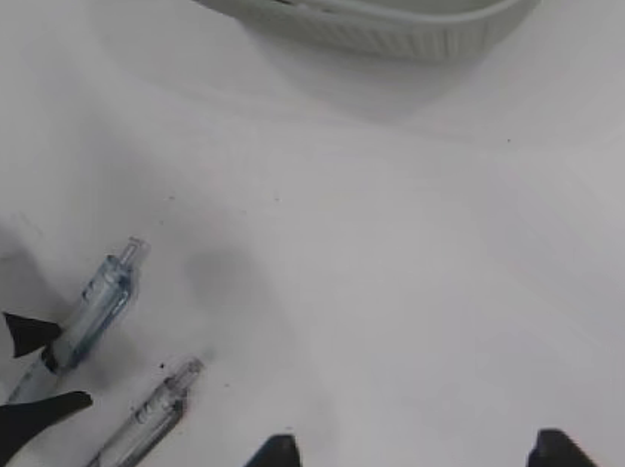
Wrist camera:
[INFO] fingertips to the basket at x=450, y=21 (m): 0.130
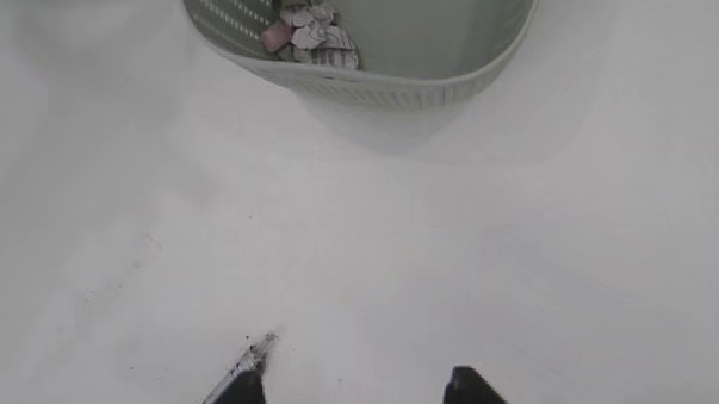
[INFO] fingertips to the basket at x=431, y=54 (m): 0.248
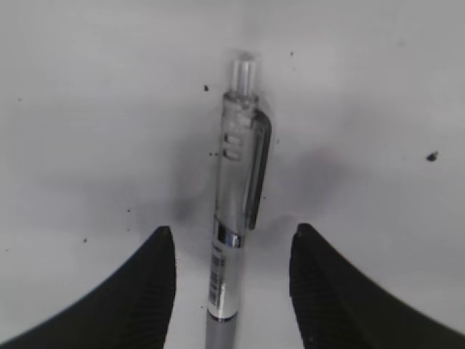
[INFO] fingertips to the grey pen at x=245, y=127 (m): 0.039
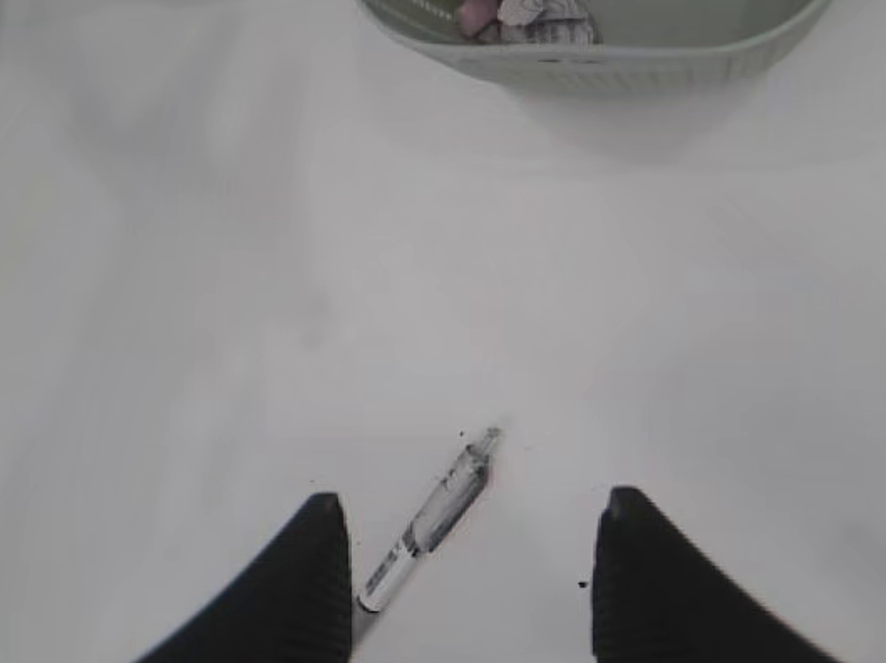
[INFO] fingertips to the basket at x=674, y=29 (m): 0.252
